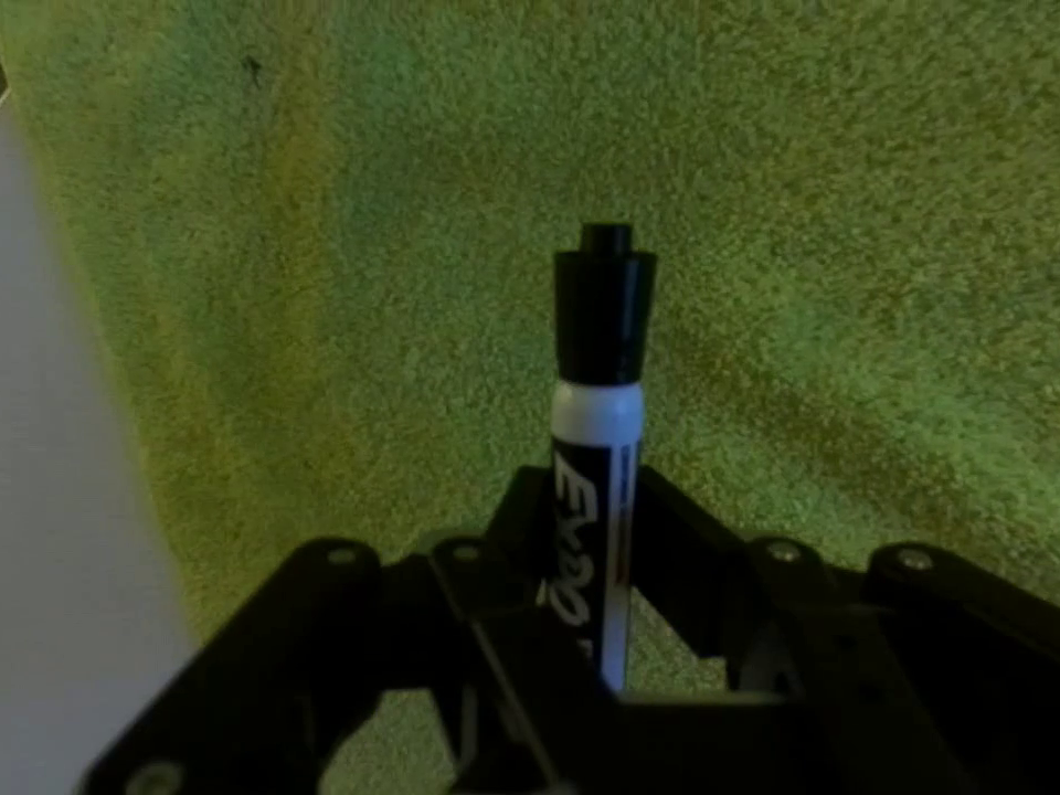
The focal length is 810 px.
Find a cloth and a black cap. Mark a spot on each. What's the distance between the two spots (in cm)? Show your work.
Cloth: pixel (329, 167), depth ≈ 21.0 cm
Black cap: pixel (604, 274), depth ≈ 13.3 cm
Difference across the image ≈ 6.8 cm
Depth difference = 21.0 - 13.3 = 7.7 cm
Straight-line distance = √(difference across the image² + depth difference²) = √(6.8² + 7.7²) = 10.3 cm
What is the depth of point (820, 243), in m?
0.173
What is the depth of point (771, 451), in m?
0.187
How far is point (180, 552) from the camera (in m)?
0.261
